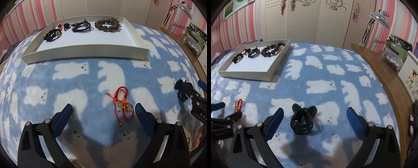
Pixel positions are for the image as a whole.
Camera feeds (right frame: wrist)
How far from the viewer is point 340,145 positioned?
11.1 cm

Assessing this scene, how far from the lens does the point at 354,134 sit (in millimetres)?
125

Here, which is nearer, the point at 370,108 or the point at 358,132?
the point at 358,132

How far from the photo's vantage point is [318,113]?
0.152 m

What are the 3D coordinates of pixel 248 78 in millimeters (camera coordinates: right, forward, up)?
(-200, 178, 19)

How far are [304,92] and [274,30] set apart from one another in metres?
1.098

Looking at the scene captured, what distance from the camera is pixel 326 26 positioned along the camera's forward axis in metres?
0.808

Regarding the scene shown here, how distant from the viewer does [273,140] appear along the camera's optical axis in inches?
4.09

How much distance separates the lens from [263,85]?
0.590 feet

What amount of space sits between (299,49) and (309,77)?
0.553 feet

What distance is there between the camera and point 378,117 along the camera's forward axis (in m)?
0.149

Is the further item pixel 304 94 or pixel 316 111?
pixel 304 94

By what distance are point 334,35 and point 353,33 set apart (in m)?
0.289

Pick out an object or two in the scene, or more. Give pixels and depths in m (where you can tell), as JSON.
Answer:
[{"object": "wardrobe", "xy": [314, 19], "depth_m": 0.742}, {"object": "wooden ledge", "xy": [385, 77]}, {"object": "black coiled cord bracelet", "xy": [302, 120]}, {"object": "lamp", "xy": [379, 15]}]

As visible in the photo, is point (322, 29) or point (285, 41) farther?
point (322, 29)

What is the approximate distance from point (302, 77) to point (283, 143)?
16.7 centimetres

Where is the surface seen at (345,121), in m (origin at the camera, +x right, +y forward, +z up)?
(0.065, 0.144, -0.076)

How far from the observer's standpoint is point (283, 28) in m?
0.786
